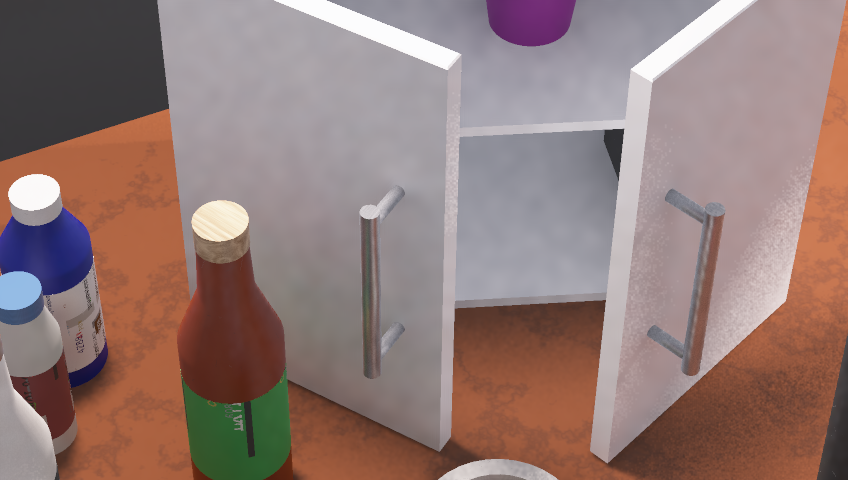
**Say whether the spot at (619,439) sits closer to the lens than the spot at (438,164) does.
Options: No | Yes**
No

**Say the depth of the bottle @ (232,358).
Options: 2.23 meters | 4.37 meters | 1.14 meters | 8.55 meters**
1.14 meters

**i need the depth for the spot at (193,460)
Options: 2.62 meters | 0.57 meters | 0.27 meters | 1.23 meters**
1.23 meters

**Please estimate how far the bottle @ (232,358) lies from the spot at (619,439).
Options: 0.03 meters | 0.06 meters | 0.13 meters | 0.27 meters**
0.27 meters

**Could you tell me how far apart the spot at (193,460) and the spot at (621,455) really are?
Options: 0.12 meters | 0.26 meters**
0.26 meters

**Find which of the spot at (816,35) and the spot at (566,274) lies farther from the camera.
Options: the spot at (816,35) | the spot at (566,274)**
the spot at (566,274)

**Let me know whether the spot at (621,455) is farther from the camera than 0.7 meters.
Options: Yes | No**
Yes

